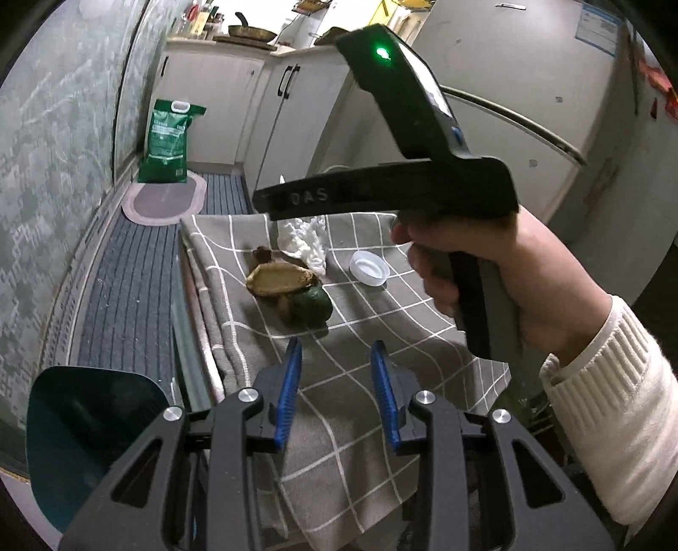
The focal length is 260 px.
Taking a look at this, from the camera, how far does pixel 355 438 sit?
0.116 meters

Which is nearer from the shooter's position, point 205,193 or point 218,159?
point 205,193

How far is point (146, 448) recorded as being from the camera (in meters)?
0.048

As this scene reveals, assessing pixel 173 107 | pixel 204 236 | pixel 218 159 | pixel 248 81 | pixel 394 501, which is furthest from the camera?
pixel 218 159

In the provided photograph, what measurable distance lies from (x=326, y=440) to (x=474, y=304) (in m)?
0.115

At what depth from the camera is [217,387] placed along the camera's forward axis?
0.107 meters

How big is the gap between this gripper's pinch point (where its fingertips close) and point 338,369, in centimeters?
2.7

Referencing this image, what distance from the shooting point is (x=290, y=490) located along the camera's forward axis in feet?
0.288

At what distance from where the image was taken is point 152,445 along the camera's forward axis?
5.0 cm

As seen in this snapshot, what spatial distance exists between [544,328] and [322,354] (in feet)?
0.456

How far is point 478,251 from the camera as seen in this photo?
4.54 inches

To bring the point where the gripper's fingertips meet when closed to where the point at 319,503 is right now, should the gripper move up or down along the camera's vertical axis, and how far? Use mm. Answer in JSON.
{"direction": "down", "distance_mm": 76}

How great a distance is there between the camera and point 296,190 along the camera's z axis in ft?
0.410

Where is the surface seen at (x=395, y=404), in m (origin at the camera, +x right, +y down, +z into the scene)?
(0.020, 0.042, 0.080)

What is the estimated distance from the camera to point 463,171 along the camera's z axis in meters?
0.092

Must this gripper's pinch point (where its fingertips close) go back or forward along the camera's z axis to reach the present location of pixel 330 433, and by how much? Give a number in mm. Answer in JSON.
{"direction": "back", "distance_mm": 21}

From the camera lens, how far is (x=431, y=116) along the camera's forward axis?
3.56 inches

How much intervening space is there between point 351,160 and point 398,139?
0.490 meters

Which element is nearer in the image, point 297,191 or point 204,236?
point 297,191

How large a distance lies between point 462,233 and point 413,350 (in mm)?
102

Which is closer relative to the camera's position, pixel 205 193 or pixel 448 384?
pixel 448 384

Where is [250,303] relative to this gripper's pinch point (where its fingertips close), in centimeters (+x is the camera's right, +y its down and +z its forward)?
(-5.4, -2.1, 2.8)

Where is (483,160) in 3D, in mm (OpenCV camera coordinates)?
(60, -49, 86)

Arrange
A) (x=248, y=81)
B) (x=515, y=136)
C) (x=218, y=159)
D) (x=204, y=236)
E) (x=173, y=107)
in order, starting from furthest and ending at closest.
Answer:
(x=218, y=159) > (x=248, y=81) > (x=173, y=107) > (x=515, y=136) > (x=204, y=236)

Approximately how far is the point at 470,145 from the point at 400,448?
365 millimetres

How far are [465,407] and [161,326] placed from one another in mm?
676

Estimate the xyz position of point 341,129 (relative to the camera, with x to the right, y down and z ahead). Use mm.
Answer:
(11, -336, 507)
